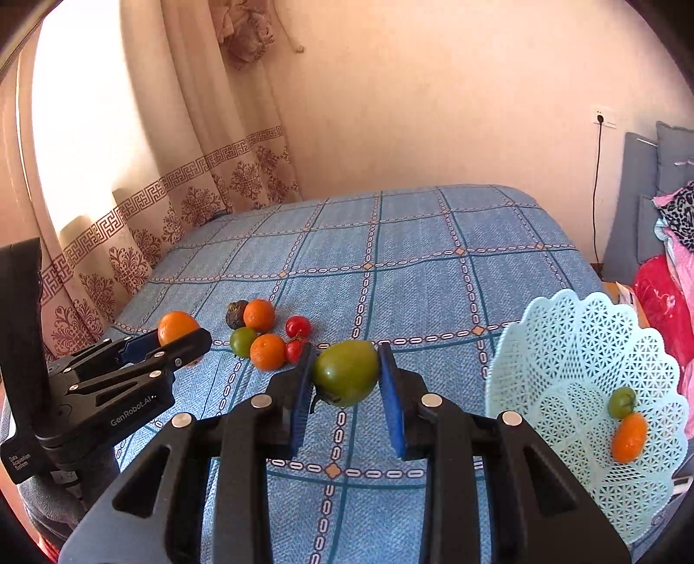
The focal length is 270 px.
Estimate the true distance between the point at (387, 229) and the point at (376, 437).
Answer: ~32.1 cm.
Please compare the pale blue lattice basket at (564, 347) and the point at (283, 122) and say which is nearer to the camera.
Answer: The pale blue lattice basket at (564, 347).
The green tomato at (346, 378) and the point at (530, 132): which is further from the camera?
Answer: The point at (530, 132).
